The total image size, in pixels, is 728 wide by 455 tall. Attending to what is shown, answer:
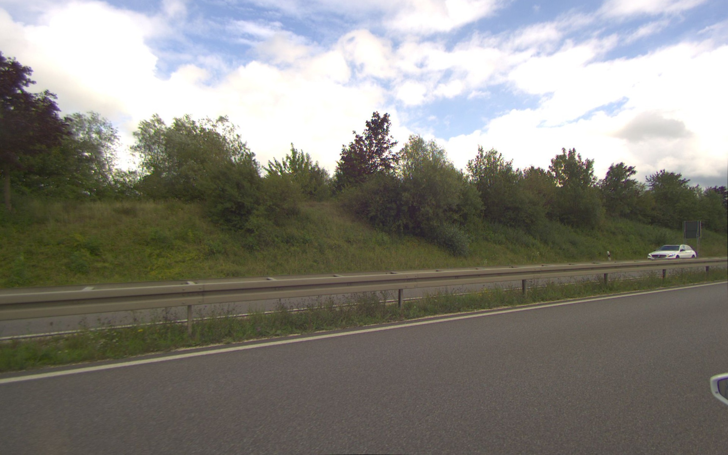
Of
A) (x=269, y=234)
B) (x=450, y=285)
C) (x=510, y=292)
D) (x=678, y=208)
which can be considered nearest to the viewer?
(x=450, y=285)

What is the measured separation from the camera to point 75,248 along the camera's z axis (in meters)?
16.6

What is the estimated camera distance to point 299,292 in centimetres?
625

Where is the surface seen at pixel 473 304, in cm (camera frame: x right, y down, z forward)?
(236, 158, 830)

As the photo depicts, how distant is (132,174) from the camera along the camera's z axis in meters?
25.3

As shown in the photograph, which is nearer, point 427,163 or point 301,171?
point 427,163

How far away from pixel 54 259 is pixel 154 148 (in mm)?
15023

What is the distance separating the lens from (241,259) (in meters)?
19.2

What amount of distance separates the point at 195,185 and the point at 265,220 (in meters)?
7.99

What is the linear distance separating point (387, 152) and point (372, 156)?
3.98 ft

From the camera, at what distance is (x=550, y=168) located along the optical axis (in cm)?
4290

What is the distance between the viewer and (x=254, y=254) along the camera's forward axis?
19.8 metres

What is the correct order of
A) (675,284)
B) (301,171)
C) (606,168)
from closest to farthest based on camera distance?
(675,284) → (301,171) → (606,168)

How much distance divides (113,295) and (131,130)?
1017 inches

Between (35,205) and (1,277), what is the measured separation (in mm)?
6315

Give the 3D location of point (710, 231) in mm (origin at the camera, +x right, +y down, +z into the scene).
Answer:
(57271, 151, 62140)

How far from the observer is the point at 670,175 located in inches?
2261

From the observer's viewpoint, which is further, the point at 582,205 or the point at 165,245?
the point at 582,205

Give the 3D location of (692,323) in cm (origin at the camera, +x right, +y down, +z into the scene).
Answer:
(565, 155, 646)

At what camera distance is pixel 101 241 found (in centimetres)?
1745

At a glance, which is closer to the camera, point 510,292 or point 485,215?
point 510,292

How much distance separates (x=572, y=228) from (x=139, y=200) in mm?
40289

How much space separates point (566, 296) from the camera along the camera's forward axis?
9134mm
